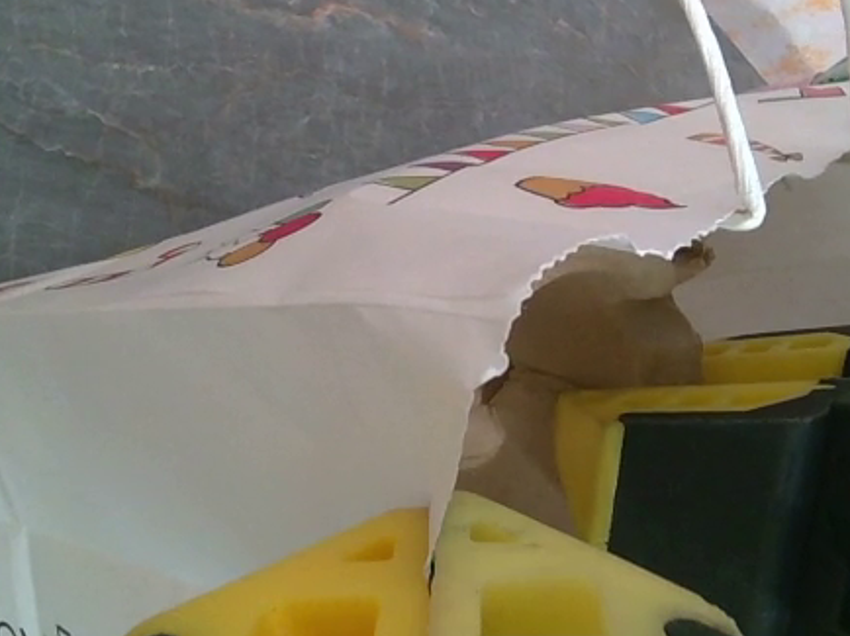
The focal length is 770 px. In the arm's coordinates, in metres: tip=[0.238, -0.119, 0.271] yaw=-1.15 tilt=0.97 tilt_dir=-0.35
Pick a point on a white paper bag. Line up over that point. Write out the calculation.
White paper bag: at (190, 368)
Going straight down, the gripper lands at: (226, 497)
Error right in the picture ≈ -0.008 m
Error up in the picture ≈ 0.022 m
Picture right, in the arm's axes = (cos(yaw), sin(yaw)) = (cos(-1.15), sin(-1.15)) = (0.408, -0.913)
Picture up, in the arm's axes = (-sin(yaw), cos(yaw)) = (0.913, 0.408)
Move = error right × picture right + error up × picture up = -0.008 × (0.408, -0.913) + 0.022 × (0.913, 0.408) = (0.017, 0.016) m
New position = tip + move = (0.238, -0.119) + (0.017, 0.016) = (0.255, -0.103) m
Length of the move = √(0.017² + 0.016²) = 0.023 m
Lined up to begin with (within 0.02 m)? 0.023 ≥ 0.02, so no
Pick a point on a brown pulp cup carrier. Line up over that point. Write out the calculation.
Brown pulp cup carrier: at (625, 333)
Going straight down, the gripper lands at: (226, 497)
Error right in the picture ≈ 0.082 m
Error up in the picture ≈ 0.030 m
Picture right, in the arm's axes = (cos(yaw), sin(yaw)) = (cos(-1.15), sin(-1.15)) = (0.408, -0.913)
Picture up, in the arm's axes = (-sin(yaw), cos(yaw)) = (0.913, 0.408)
Move = error right × picture right + error up × picture up = 0.082 × (0.408, -0.913) + 0.030 × (0.913, 0.408) = (0.061, -0.063) m
New position = tip + move = (0.238, -0.119) + (0.061, -0.063) = (0.299, -0.182) m
Length of the move = √(0.061² + (-0.063)²) = 0.088 m
Lined up to begin with (within 0.02 m)? 0.088 ≥ 0.02, so no
